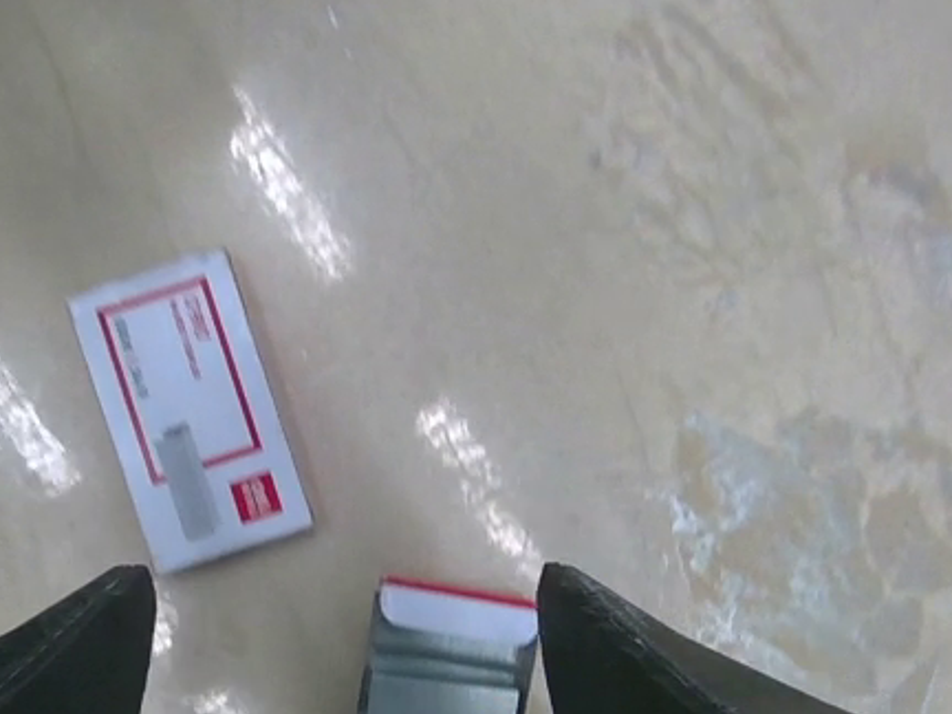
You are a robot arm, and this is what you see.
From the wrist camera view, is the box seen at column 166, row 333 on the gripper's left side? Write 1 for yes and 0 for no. 1
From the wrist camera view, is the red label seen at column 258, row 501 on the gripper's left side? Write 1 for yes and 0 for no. 1
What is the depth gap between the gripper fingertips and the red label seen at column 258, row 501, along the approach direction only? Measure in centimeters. 4.4 centimeters
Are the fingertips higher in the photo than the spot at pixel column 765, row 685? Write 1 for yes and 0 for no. 1
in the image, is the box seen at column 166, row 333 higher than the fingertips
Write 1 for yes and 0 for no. 1
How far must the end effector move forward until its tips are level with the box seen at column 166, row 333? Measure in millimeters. 73 millimeters
